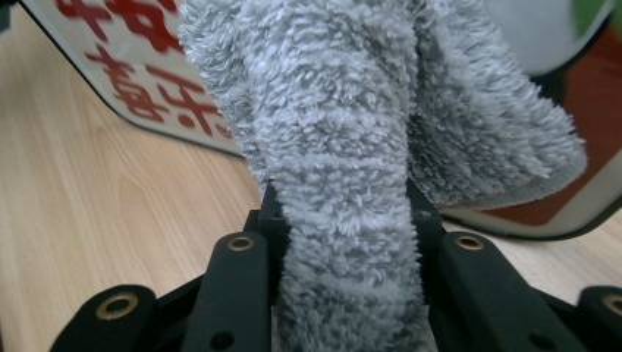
### Less than 0.1 m from the camera: is that where the cloth at (345, 184) is?
A: No
B: Yes
B: Yes

### Distance between the board at (147, 81) and the point at (373, 206) please
A: 0.17 m
B: 0.07 m
C: 0.11 m
D: 0.05 m
A: 0.17 m

### How far away from the viewer does the board at (147, 81) sit?
A: 0.19 m
B: 0.09 m
A: 0.19 m

### the depth at the point at (233, 195)?
A: 0.21 m
B: 0.31 m
A: 0.21 m

### Checking: how far is the point at (305, 71) from my camera right now?
A: 0.56 m
B: 0.14 m
C: 0.07 m
D: 0.28 m
C: 0.07 m

